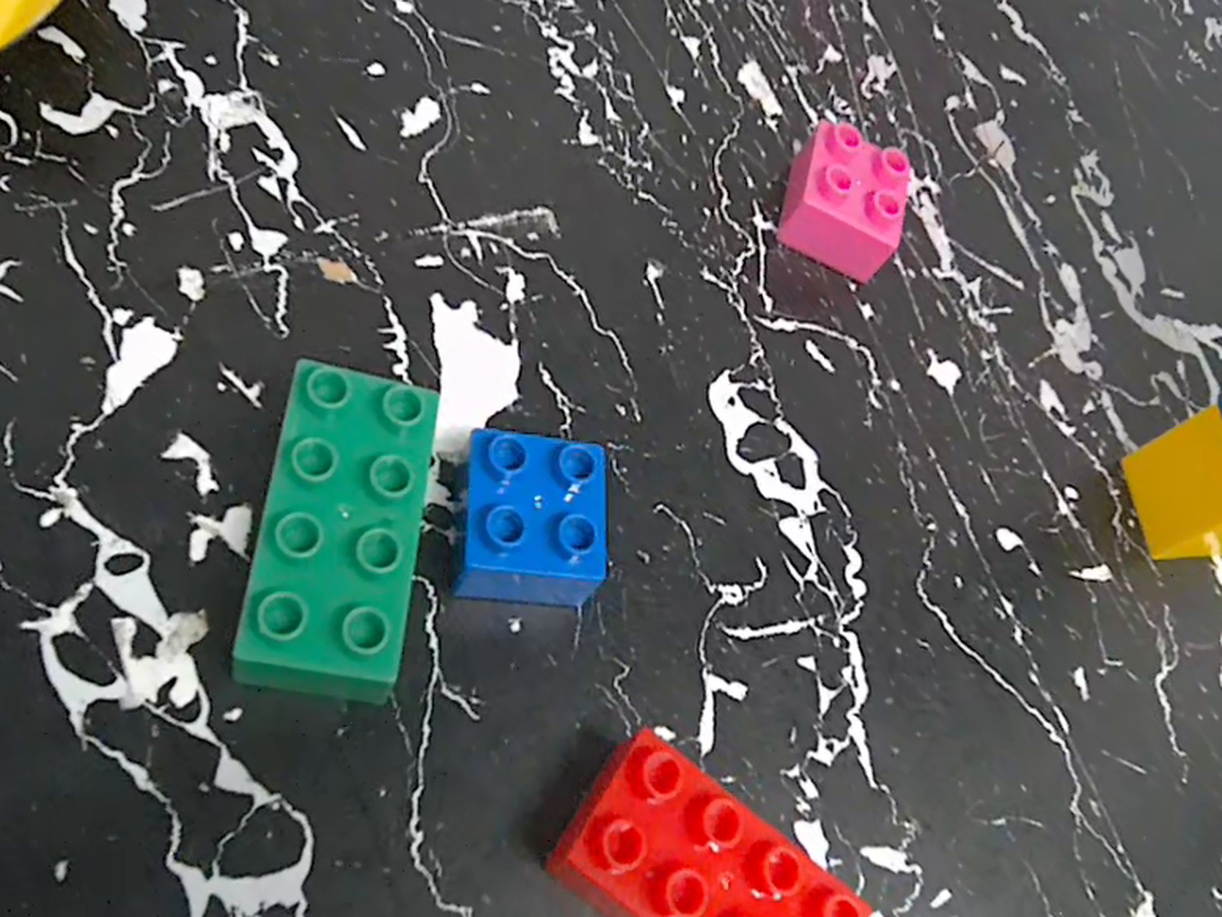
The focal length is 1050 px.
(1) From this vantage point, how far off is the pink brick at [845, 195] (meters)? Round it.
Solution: roughly 0.30 meters
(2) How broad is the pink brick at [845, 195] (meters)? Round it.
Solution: roughly 0.04 meters
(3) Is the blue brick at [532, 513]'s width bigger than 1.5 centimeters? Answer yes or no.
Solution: yes
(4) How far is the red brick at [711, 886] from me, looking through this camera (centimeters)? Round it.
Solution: roughly 22 centimeters
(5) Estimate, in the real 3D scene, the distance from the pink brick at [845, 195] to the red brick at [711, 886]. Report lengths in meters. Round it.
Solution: roughly 0.18 meters
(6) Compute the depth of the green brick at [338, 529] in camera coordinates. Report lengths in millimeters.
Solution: roughly 216 millimeters
